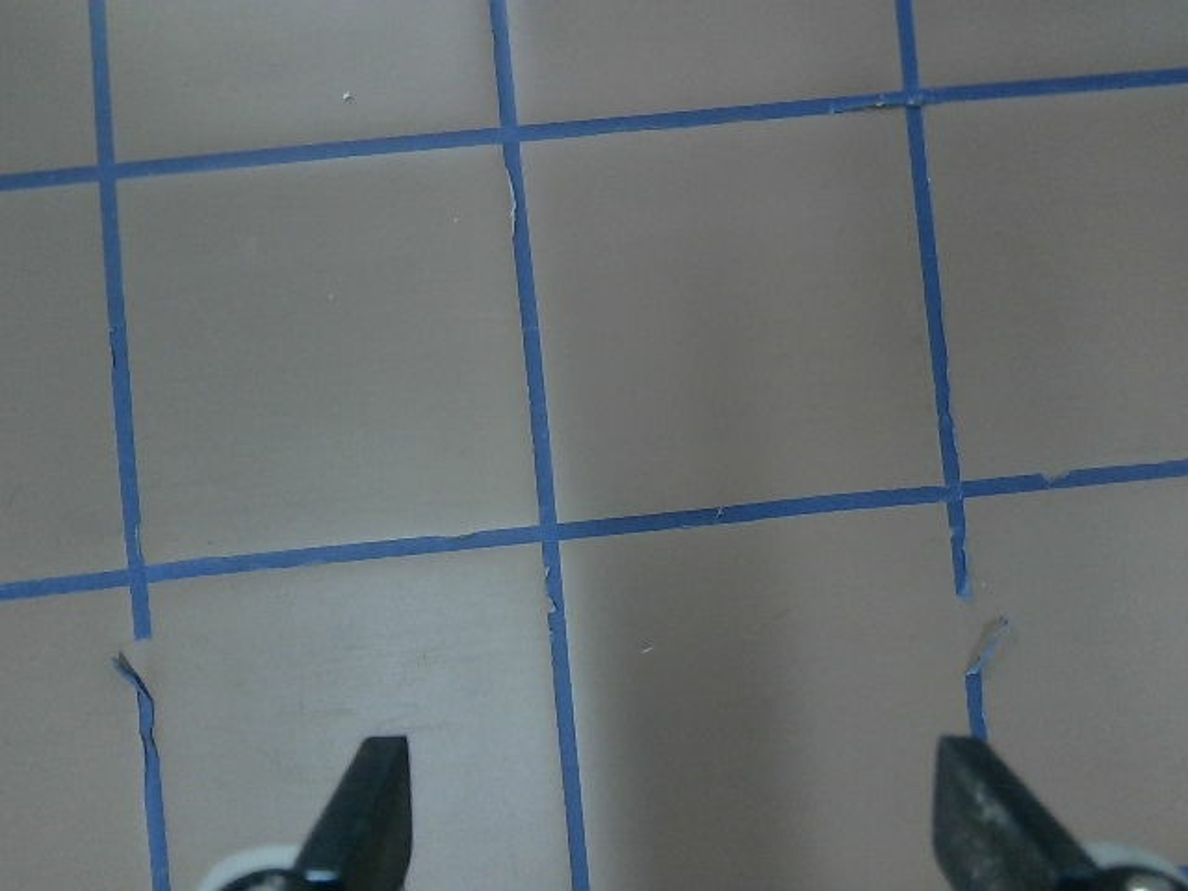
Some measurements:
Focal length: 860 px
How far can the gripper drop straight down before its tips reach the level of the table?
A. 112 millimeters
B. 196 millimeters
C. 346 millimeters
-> C
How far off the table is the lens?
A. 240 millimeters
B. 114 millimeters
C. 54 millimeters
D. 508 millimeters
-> D
